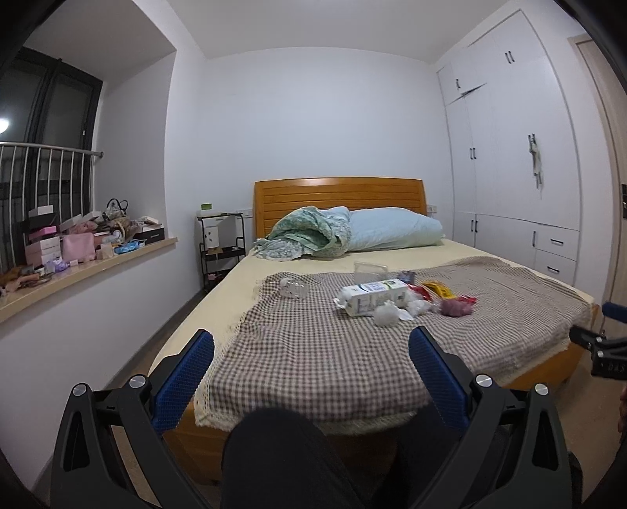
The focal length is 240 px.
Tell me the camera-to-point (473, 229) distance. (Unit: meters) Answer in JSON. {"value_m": 2.1}
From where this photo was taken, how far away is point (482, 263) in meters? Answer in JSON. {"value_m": 1.1}
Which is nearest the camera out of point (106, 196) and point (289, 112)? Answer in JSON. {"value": "point (106, 196)"}
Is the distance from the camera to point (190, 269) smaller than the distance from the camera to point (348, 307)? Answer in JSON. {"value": false}
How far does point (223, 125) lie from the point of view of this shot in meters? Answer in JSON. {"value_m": 2.0}
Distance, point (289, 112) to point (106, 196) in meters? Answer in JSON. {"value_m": 1.9}
